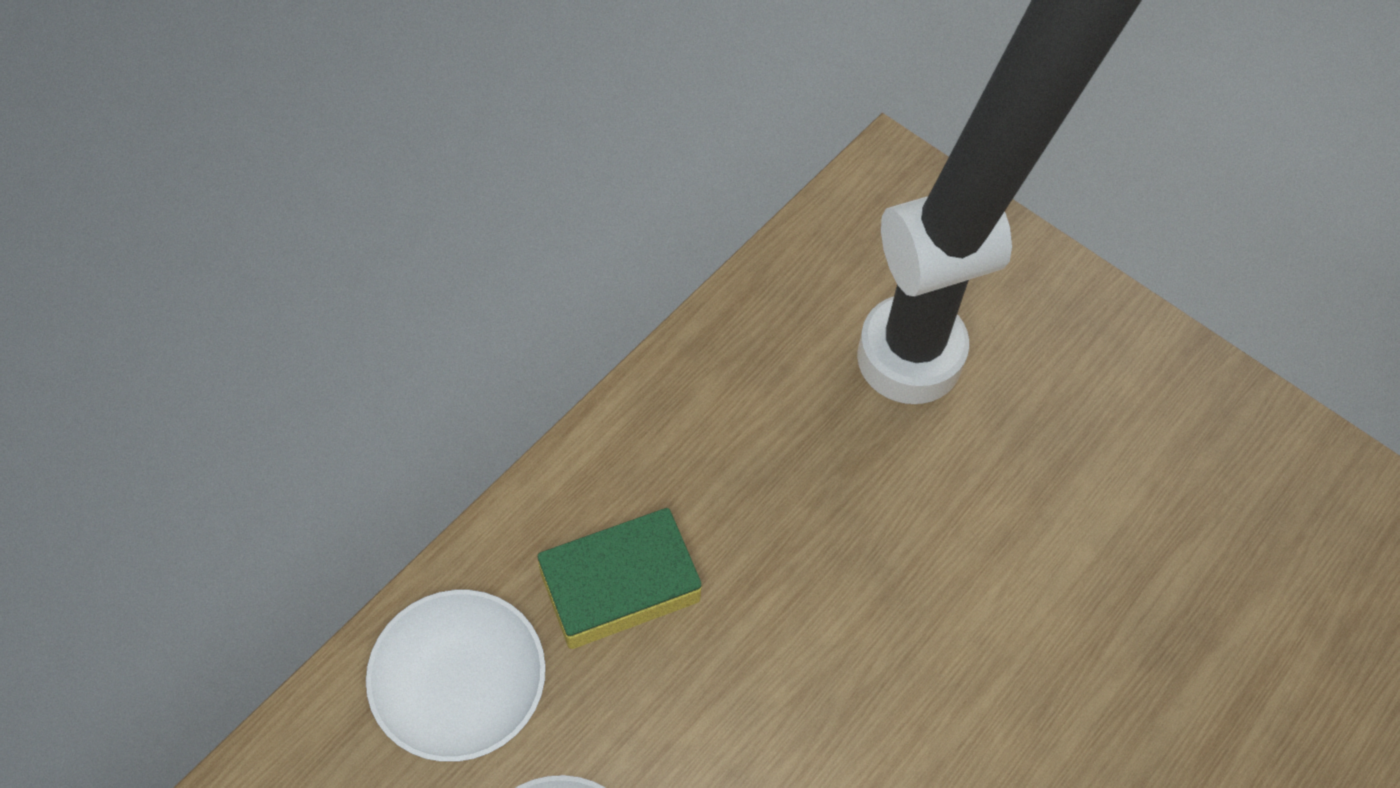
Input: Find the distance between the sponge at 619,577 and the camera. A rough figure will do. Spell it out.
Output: Nine hundred ninety-two millimetres
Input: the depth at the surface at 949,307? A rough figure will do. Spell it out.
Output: One thousand fourteen millimetres
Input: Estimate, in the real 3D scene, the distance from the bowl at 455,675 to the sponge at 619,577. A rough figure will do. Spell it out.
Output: One hundred twenty-six millimetres
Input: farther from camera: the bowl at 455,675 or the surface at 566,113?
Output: The surface at 566,113
